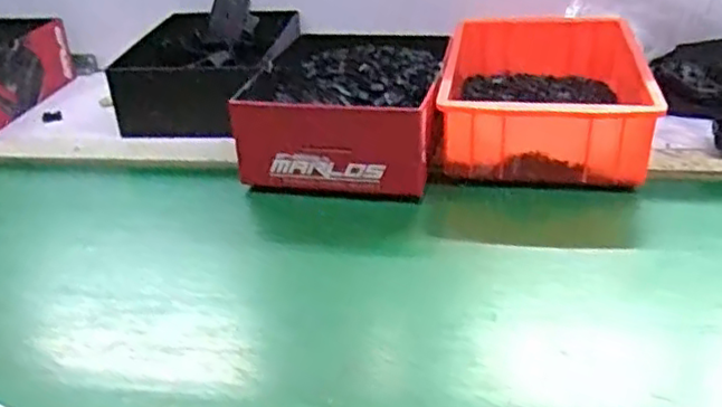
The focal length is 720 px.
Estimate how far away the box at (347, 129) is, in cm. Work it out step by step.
Endpoints: (235, 154), (432, 133)
Physical size ≈ 21.5 cm
Apparent size = √((432 − 235)² + (154 − 133)²) = 198 px
Distance = focal length × physical size / apparent size = 720 × 21.5 / 198 = 78.2 cm
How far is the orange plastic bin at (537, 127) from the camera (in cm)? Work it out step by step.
Endpoints: (435, 104), (667, 106)
Physical size ≈ 25.5 cm
Apparent size = √((667 − 435)² + (106 − 104)²) = 232 px
Distance = focal length × physical size / apparent size = 720 × 25.5 / 232 = 79.1 cm
